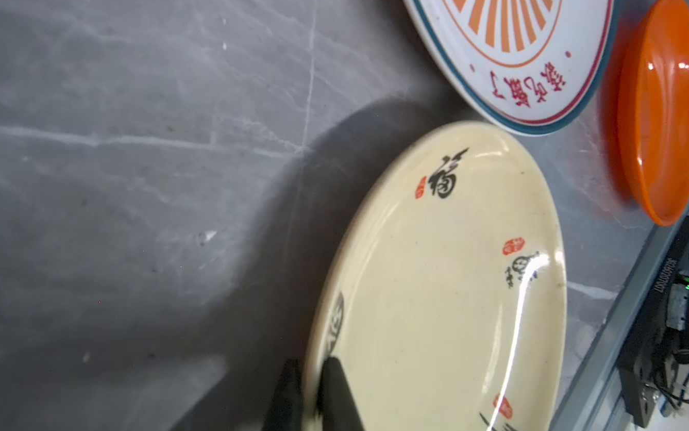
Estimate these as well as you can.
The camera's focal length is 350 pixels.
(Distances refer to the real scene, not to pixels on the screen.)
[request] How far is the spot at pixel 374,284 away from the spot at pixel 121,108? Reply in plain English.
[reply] Close to 87 millimeters.
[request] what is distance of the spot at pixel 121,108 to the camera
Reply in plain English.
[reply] 73 millimeters, roughly.
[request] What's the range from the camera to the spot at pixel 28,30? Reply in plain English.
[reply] 61 millimeters.
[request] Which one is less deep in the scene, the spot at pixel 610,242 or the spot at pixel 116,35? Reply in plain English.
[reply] The spot at pixel 116,35 is nearer the lens.
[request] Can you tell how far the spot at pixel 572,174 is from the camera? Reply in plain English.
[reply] 218 millimeters from the camera.
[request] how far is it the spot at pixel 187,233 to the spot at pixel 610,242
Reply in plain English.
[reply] Estimated: 285 millimeters.
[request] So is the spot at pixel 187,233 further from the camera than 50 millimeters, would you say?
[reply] yes
